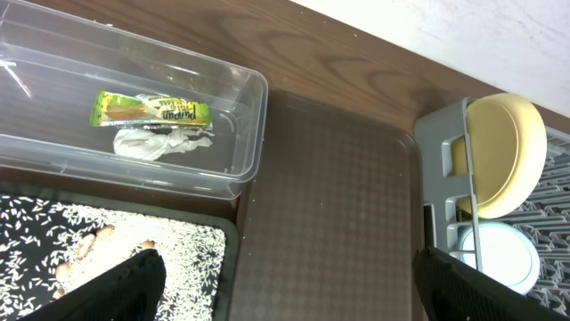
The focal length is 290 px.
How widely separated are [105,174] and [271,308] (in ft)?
0.835

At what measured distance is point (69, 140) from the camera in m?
0.335

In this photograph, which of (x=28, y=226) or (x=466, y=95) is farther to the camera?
(x=466, y=95)

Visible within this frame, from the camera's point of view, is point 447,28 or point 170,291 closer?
point 170,291

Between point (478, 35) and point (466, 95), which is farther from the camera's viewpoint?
point (466, 95)

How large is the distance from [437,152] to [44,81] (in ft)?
1.852

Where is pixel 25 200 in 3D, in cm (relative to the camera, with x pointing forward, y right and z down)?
(30.4, -27.9, 4.2)

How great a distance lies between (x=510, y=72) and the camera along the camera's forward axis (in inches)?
24.55

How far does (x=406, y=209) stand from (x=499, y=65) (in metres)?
0.399

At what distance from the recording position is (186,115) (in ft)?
1.216

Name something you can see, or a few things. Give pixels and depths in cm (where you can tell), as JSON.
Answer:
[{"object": "snack wrapper", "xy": [152, 110], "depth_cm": 35.9}, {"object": "clear tub", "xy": [250, 117]}, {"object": "black tray", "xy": [227, 235], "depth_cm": 36.6}, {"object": "rice", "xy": [108, 241], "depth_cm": 32.0}]

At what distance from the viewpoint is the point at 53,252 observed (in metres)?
0.300

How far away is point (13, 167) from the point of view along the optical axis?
1.012 feet

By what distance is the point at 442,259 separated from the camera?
0.081 m

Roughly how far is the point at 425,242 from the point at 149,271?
0.471 meters

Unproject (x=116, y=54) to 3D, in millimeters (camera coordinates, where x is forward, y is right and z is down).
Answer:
(356, -213, -132)

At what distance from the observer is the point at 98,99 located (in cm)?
33.2

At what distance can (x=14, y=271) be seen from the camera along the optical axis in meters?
0.286
